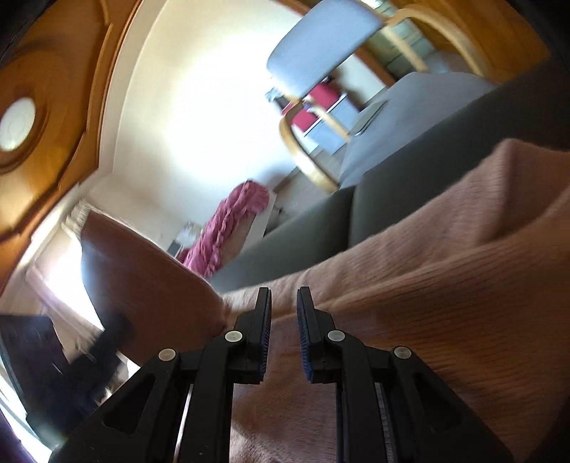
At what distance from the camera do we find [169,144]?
8.538 ft

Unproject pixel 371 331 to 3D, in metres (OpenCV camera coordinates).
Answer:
(0.048, 0.050, 0.100)

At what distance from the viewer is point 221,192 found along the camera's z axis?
3092 millimetres

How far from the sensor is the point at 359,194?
23.1 centimetres

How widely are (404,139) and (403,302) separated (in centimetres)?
37.6

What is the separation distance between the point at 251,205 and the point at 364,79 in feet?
5.716

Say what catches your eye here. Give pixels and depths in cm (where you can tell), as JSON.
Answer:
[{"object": "sofa", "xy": [409, 178], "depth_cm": 17.1}, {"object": "sweater", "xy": [427, 285]}, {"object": "knit", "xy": [445, 285]}]

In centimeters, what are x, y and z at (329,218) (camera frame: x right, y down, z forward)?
(6.0, -2.2, 26.2)

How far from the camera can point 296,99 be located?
703 millimetres

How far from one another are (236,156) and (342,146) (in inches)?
53.42

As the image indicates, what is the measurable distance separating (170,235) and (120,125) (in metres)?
2.088

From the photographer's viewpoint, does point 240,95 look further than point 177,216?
No

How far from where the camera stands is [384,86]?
1669 mm

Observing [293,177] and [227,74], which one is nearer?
[227,74]

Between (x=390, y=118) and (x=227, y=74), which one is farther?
(x=227, y=74)

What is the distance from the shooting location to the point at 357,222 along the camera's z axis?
209mm

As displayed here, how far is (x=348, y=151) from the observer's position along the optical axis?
1.757ft

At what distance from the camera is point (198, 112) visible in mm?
2234
